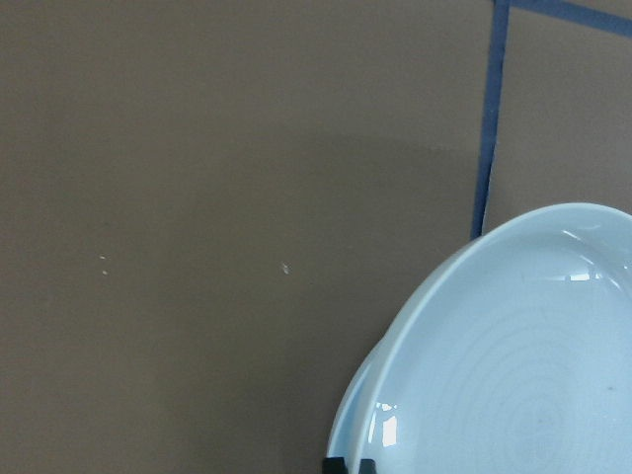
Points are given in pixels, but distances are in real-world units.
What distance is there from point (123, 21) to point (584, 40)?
0.24 meters

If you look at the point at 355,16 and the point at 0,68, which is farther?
the point at 355,16

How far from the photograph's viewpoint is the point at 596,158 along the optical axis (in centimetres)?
26.2

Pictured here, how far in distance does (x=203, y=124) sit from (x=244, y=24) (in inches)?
1.85

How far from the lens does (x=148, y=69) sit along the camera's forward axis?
7.42 inches

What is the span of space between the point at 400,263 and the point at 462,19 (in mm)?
126

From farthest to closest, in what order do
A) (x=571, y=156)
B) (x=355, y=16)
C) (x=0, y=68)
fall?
(x=571, y=156), (x=355, y=16), (x=0, y=68)

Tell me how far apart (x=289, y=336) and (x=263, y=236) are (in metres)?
0.05

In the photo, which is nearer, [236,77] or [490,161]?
[236,77]

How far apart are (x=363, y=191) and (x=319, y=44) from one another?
0.226ft

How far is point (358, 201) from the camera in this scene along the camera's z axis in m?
0.22

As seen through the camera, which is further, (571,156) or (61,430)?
(571,156)

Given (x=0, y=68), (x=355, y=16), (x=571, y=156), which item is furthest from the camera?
(x=571, y=156)

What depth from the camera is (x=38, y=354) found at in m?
0.18

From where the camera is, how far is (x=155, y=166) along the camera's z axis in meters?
0.19

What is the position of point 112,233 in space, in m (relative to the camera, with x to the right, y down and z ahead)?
(-0.082, -0.005, 0.187)

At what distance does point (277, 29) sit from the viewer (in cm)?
20.3

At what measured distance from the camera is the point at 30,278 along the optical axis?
0.18 metres

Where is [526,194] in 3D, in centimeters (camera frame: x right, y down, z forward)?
(11.3, -2.8, 24.8)

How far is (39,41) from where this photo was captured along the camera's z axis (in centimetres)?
17.6

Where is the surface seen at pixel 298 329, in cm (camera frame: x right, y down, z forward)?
(-0.8, 3.8, 21.3)

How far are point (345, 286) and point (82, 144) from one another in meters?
0.13

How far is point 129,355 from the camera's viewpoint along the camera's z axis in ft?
0.63
